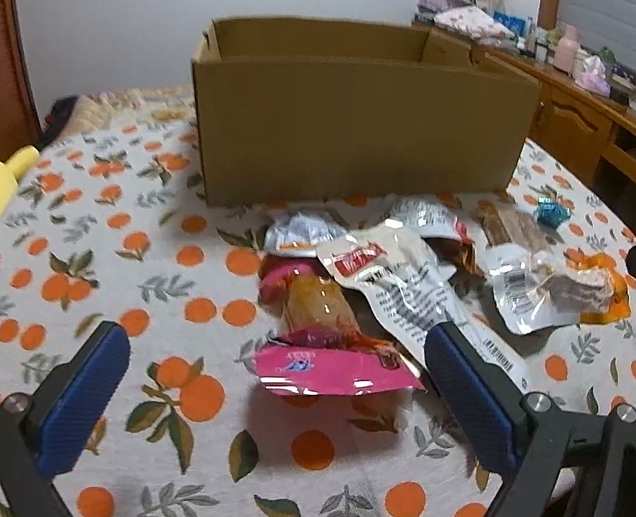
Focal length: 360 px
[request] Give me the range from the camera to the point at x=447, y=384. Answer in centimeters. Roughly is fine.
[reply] Roughly 10 cm.
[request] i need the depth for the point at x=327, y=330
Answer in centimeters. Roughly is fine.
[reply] Roughly 17 cm.
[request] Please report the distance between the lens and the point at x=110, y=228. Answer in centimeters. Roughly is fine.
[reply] Roughly 25 cm.
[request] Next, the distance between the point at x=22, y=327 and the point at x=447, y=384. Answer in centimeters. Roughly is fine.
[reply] Roughly 24 cm.
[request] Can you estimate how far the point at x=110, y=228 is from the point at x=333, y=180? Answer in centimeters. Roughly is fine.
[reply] Roughly 18 cm.
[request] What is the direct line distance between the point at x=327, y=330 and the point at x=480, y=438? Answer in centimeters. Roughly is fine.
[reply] Roughly 10 cm.
